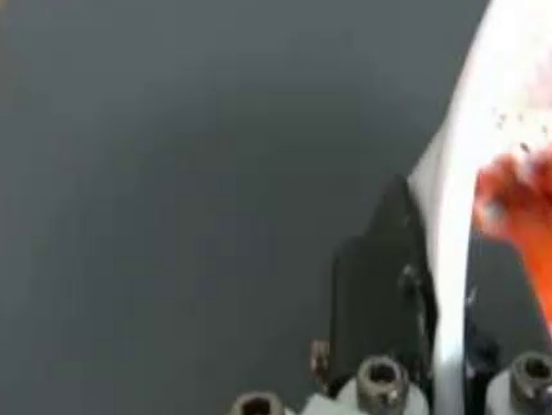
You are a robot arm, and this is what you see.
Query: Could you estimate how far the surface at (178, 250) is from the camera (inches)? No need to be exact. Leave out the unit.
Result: 9
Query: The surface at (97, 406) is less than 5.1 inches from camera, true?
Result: No
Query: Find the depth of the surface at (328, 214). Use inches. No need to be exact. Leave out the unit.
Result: 10
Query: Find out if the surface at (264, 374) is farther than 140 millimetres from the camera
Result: Yes
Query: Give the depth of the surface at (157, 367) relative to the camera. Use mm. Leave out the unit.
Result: 216
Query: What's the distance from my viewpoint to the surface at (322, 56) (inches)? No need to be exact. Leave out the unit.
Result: 11
